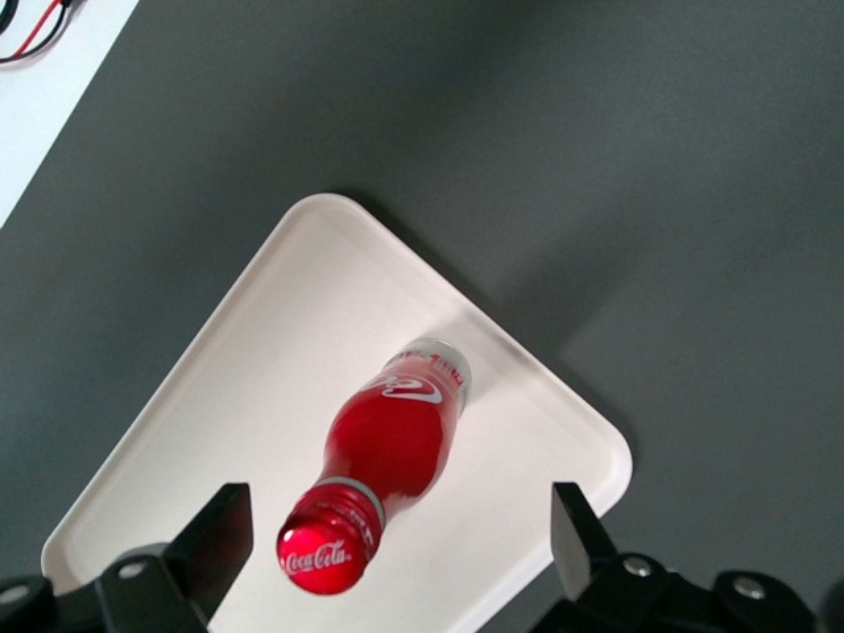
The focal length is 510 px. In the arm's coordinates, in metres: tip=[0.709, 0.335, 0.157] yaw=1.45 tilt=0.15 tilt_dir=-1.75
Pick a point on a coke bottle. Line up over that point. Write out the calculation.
Coke bottle: at (397, 442)
Where the gripper would land: (418, 445)
Offset right in the picture ≈ -0.007 m
Offset up in the picture ≈ 0.002 m
Picture right, in the arm's axes = (cos(yaw), sin(yaw)) = (cos(1.45), sin(1.45)) = (0.121, 0.993)
Picture up, in the arm's axes = (-sin(yaw), cos(yaw)) = (-0.993, 0.121)
Move = offset right · picture right + offset up · picture up = -0.007 · (0.121, 0.993) + 0.002 · (-0.993, 0.121) = (-0.003, -0.007) m
Target = tip + move = (0.709, 0.335) + (-0.003, -0.007) = (0.706, 0.328) m
Length of the move = √((-0.003)² + (-0.007)²) = 0.008 m
Lined up before the move (within 0.02 m)? 0.008 < 0.02, so yes
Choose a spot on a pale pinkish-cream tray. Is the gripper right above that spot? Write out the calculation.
Pale pinkish-cream tray: at (236, 396)
Where the gripper would land: (418, 445)
Offset right in the picture ≈ -0.145 m
Offset up in the picture ≈ -0.019 m, ignoring height (the point only appears above the landing spot because of the viewpoint)
Picture right, in the arm's axes = (cos(yaw), sin(yaw)) = (cos(1.45), sin(1.45)) = (0.121, 0.993)
Picture up, in the arm's axes = (-sin(yaw), cos(yaw)) = (-0.993, 0.121)
Move = offset right · picture right + offset up · picture up = -0.145 · (0.121, 0.993) + (-0.019) · (-0.993, 0.121) = (0.001, -0.146) m
Target = tip + move = (0.709, 0.335) + (0.001, -0.146) = (0.710, 0.189) m
Length of the move = √(0.001² + (-0.146)²) = 0.146 m
Lined up (within 0.02 m)? 0.146 ≥ 0.02, so no
